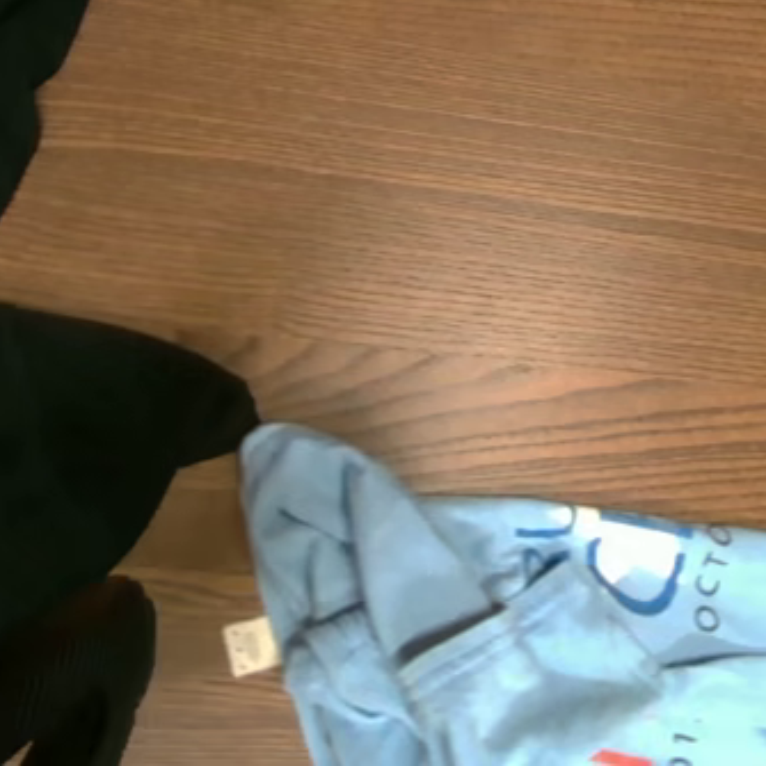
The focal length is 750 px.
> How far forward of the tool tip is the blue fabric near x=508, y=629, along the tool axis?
approx. 18.9 cm
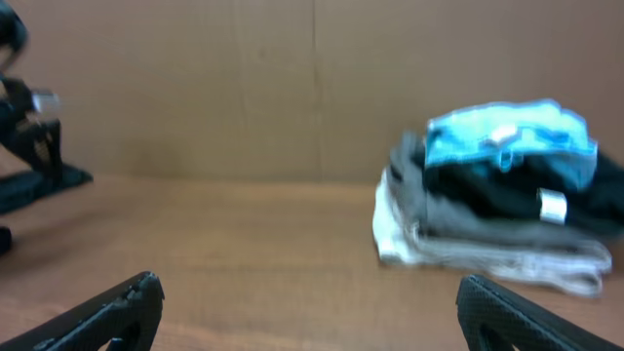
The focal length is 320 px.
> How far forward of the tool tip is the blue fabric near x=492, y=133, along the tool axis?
approx. 30.3 cm
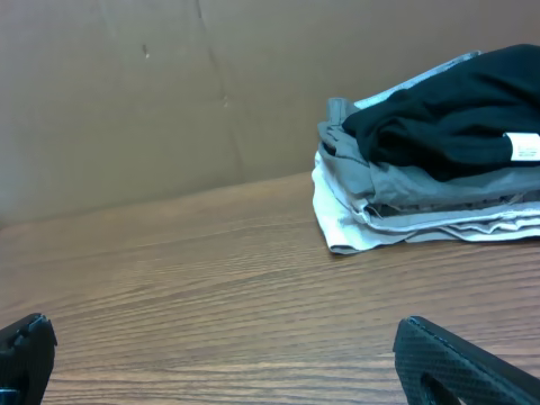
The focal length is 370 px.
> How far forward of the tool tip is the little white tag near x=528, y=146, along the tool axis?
approx. 26.7 cm
